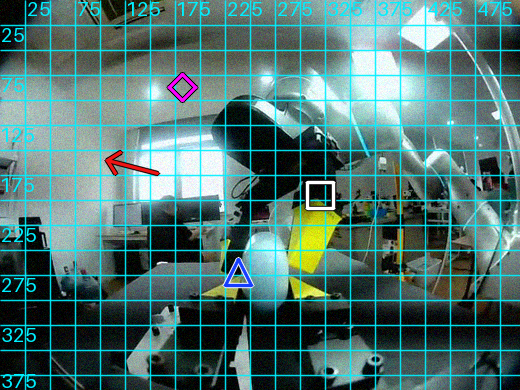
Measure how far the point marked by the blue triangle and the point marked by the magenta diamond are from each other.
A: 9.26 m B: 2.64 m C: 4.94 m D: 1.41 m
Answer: B
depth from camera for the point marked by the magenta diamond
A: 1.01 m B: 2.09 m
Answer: B
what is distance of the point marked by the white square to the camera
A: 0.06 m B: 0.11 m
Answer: B
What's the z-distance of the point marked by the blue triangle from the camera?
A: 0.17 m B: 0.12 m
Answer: A
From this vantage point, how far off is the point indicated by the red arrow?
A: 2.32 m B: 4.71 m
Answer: A
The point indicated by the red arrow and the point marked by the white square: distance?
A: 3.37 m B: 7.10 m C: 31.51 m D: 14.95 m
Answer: A
